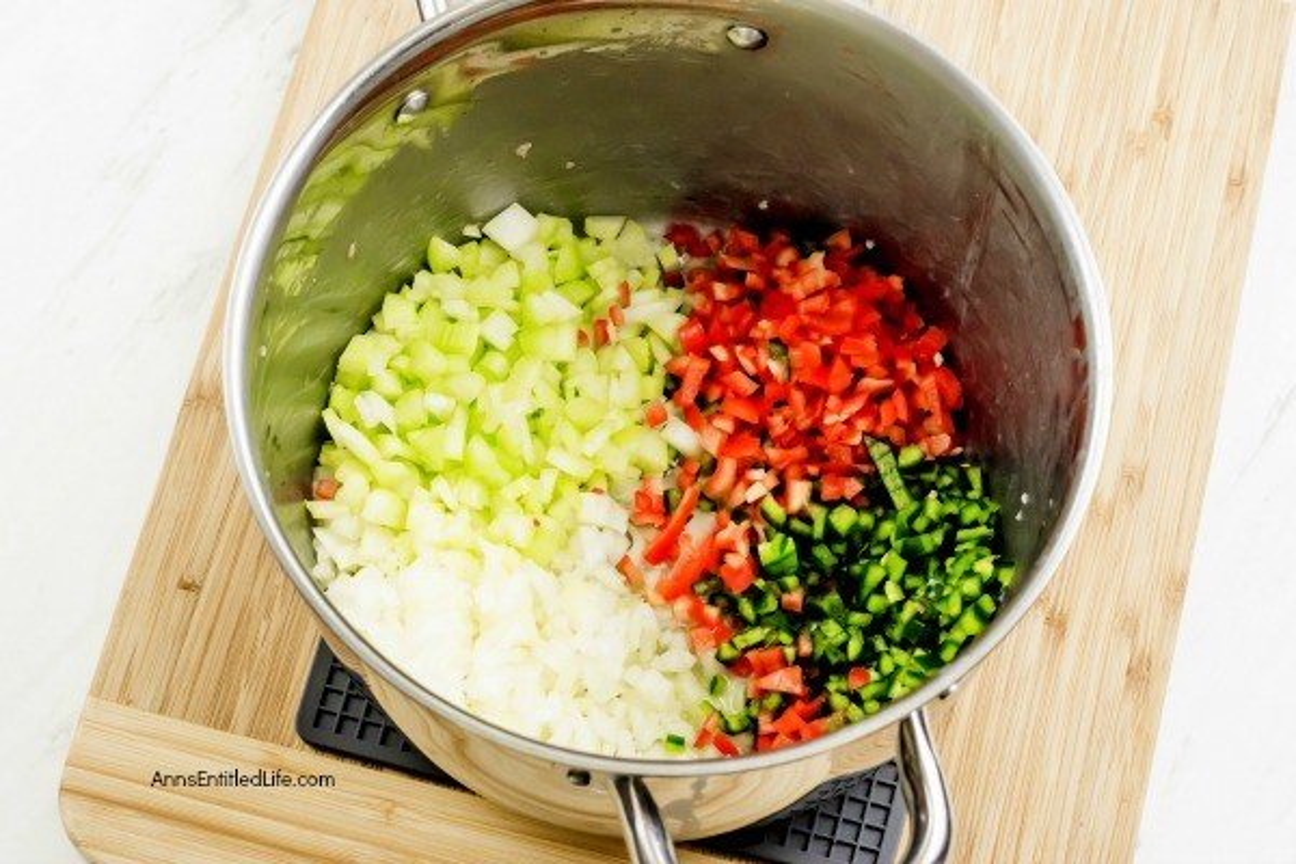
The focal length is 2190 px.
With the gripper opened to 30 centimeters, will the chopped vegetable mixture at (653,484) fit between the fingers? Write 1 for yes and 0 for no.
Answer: 1
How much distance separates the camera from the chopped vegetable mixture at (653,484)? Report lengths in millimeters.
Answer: 706 millimeters
